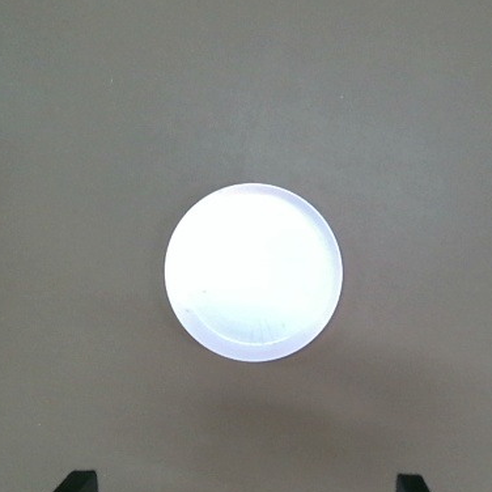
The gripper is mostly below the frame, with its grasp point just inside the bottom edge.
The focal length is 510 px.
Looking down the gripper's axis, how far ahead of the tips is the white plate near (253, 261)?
Approx. 15 in.

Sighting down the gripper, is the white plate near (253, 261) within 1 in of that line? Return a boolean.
False

